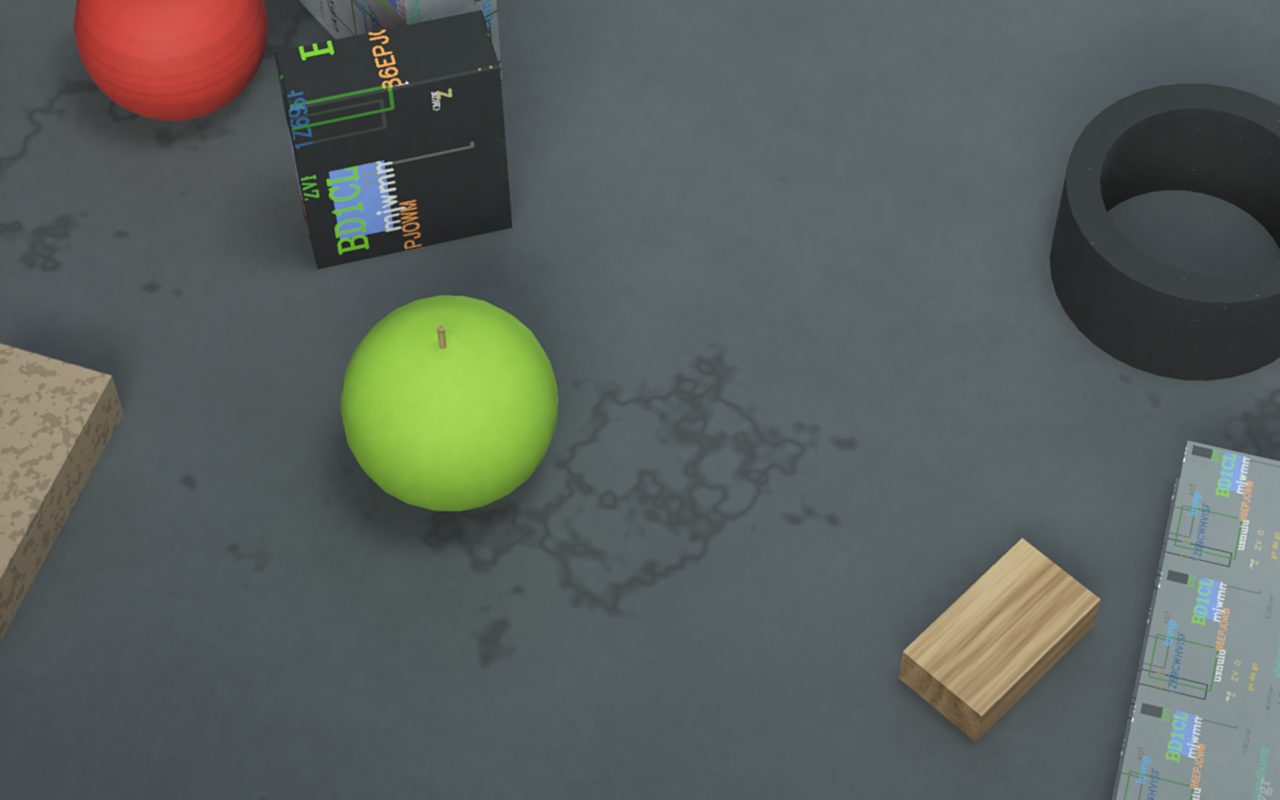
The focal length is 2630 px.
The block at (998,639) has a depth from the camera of 87.3 cm.
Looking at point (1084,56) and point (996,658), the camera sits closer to point (996,658).
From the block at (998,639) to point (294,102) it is 30.2 cm.
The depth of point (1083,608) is 88.0 cm.
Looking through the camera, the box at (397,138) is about 93.4 cm away.
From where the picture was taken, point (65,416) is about 91.7 cm away.
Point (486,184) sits 96.9 cm from the camera.
